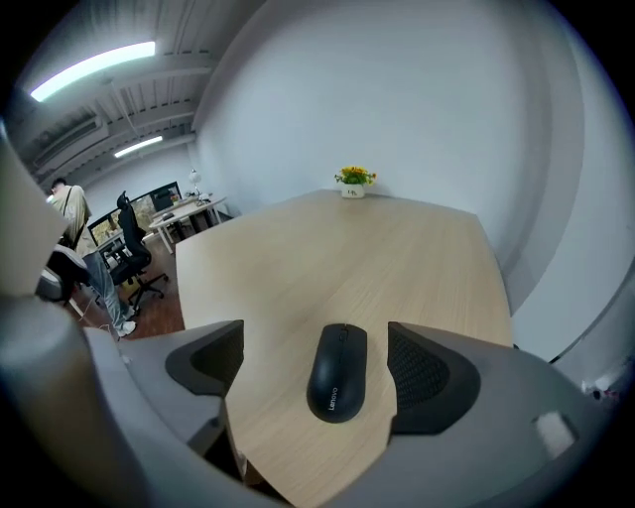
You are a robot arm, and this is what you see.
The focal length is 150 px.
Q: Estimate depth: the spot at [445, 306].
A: 197 millimetres.
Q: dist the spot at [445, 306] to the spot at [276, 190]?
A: 1646 millimetres.
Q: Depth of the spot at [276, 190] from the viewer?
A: 1508 millimetres.
